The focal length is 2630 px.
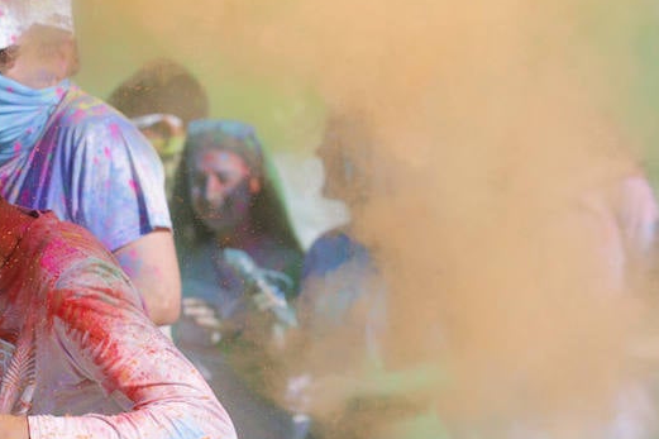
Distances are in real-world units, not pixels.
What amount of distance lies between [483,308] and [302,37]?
1002mm

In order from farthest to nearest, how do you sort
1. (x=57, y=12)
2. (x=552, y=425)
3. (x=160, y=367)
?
(x=552, y=425), (x=57, y=12), (x=160, y=367)

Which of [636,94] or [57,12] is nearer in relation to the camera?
[57,12]

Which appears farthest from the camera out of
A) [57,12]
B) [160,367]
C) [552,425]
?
[552,425]

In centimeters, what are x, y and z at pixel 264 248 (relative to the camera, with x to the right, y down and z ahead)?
(-17, 8, 689)

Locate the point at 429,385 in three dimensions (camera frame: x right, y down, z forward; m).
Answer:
(0.27, 0.45, 7.23)

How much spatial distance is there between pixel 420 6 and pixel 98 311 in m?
3.13

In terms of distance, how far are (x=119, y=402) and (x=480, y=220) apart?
326 cm

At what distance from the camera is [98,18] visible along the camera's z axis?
6433mm

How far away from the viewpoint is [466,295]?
7295mm

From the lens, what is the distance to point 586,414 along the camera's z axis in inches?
300

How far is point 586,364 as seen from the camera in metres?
7.60

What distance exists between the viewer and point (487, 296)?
7352 mm

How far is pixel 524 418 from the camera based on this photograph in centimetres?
750

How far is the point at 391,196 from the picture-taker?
7.15 m

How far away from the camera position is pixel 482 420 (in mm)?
7407

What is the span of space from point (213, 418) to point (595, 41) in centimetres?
375

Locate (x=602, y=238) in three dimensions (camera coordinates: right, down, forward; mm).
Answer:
(794, 55, 7637)

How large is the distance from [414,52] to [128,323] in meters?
3.07

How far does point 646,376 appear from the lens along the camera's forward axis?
7726 mm

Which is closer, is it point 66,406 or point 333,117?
point 66,406

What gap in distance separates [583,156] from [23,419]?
3.92 m
